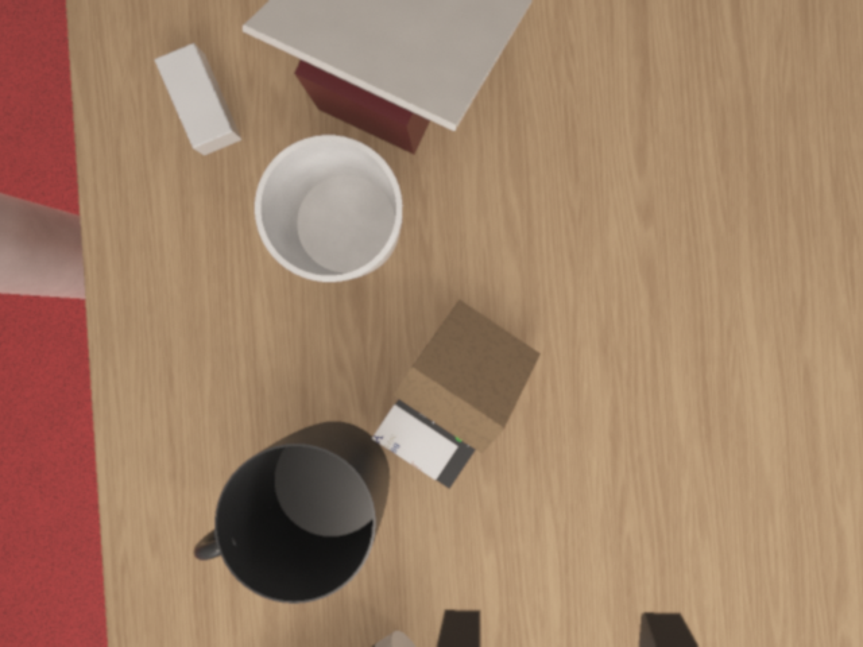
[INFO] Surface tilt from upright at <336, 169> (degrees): 8
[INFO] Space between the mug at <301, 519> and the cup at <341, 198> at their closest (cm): 9.7
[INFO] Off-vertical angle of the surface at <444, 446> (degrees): 90
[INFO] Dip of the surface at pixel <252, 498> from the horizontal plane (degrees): 88
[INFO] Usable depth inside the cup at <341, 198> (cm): 6.7
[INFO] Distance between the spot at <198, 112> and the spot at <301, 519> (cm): 30.4
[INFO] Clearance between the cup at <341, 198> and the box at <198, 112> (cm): 5.8
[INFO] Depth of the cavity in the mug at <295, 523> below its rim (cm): 11.0
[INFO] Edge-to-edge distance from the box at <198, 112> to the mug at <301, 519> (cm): 21.5
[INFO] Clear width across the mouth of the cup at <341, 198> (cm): 8.7
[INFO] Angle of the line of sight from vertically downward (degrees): 2
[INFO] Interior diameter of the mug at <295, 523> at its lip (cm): 9.0
